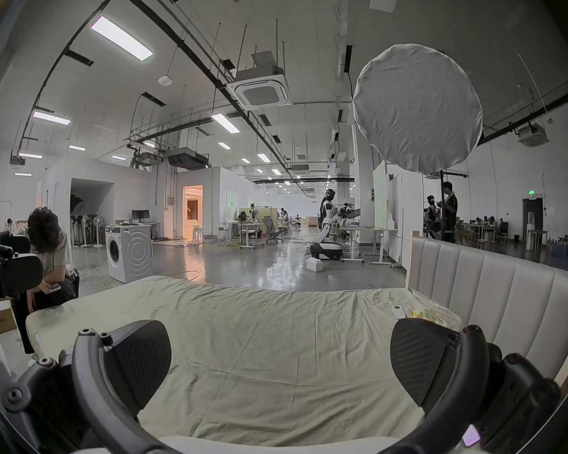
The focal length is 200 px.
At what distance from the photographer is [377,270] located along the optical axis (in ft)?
10.654

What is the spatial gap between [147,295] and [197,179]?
24.353ft

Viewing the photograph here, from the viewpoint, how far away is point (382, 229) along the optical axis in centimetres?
366.5

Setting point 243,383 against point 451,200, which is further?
point 451,200

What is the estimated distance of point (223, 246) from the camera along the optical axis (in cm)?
626.3

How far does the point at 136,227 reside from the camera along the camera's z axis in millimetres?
2370

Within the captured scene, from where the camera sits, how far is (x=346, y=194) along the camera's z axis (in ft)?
24.387

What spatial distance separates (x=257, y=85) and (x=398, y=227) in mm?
3715

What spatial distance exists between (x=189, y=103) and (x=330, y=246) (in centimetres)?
667.2

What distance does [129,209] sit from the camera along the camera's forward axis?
5.913 meters

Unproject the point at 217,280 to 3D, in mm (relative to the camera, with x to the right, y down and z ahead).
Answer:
(-1026, 836, 2856)

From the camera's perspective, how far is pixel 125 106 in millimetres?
4715

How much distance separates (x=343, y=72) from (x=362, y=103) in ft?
12.675

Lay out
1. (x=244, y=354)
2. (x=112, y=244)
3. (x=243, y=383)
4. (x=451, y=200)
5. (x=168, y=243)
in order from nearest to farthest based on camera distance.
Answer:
(x=243, y=383), (x=244, y=354), (x=112, y=244), (x=451, y=200), (x=168, y=243)

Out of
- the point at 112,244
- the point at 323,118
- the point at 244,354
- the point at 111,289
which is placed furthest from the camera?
the point at 323,118

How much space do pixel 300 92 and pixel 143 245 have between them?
6.262m

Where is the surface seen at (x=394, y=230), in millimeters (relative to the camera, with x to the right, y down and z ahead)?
(2211, 75, 3559)

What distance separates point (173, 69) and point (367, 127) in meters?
5.899

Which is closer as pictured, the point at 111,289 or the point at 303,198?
the point at 111,289

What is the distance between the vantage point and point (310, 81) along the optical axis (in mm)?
4967

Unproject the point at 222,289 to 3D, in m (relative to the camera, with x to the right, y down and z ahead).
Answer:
(-0.404, 0.412, 1.217)

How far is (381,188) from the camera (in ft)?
12.988

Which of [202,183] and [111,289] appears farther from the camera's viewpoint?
[202,183]
